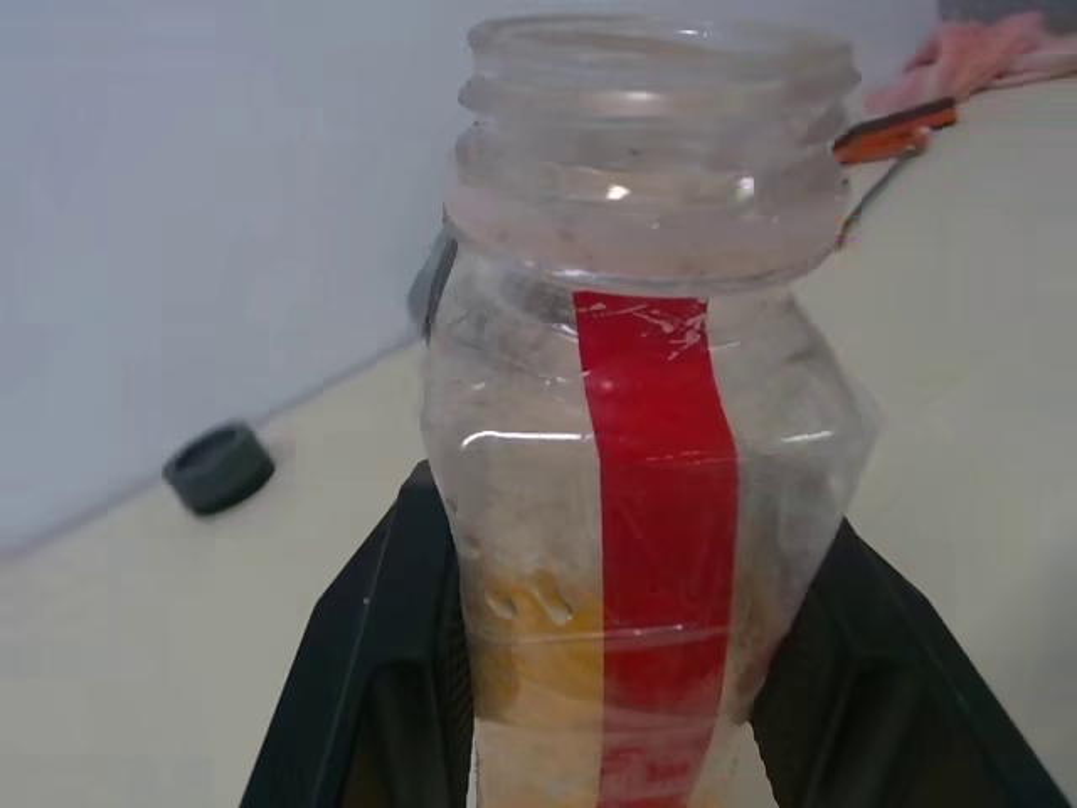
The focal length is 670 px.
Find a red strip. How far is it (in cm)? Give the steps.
Pixel: (667, 450)
Opposite edges: (603, 551), (734, 545)
Apparent span = √((734 − 603)² + (551 − 545)²) = 131 px
True span ≈ 1.2 cm
Depth = focal length × true span ÷ apparent span = 670 × 1.2 ÷ 131 = 6.1 cm
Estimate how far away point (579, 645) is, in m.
0.06
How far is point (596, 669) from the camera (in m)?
0.06
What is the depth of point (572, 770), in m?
0.07
